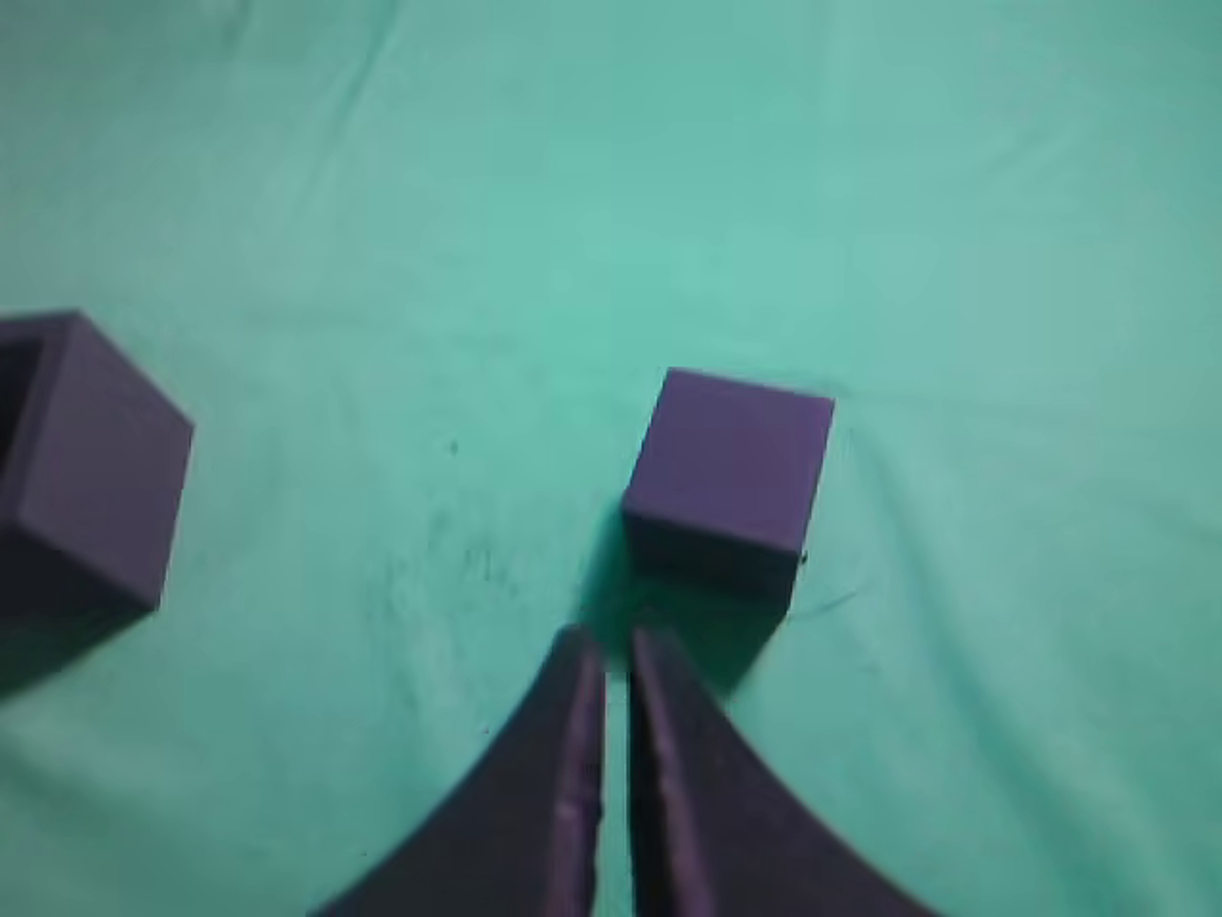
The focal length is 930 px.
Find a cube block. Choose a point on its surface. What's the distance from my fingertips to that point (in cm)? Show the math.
Where the fingertips would meet: at (606, 620), depth ≈ 12.1 cm
Cube block: at (732, 478), depth ≈ 28.2 cm
Ahead = object depth - fingertip depth = 28.2 - 12.1 = 16.1 cm
Right of the fingertips ≈ 3.6 cm
Down from the fingertips ≈ -0.9 cm
Distance = sqrt(ahead^2 + right^2 + down^2) = sqrt(16.1^2 + 3.6^2 + (-0.9)^2) = 16.5 cm
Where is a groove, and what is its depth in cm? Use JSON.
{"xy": [75, 470], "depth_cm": 28.8}
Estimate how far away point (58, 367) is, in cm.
28.9
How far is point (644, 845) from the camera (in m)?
0.09
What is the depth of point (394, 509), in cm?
34.8
